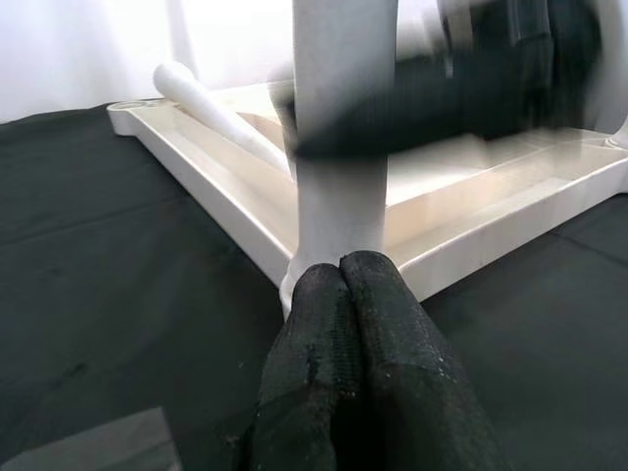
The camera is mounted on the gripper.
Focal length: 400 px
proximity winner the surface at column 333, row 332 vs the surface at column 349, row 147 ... surface at column 333, row 332
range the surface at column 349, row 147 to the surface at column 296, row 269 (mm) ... 58
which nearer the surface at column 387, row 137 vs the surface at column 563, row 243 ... surface at column 387, row 137
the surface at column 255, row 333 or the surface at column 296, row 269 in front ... surface at column 296, row 269
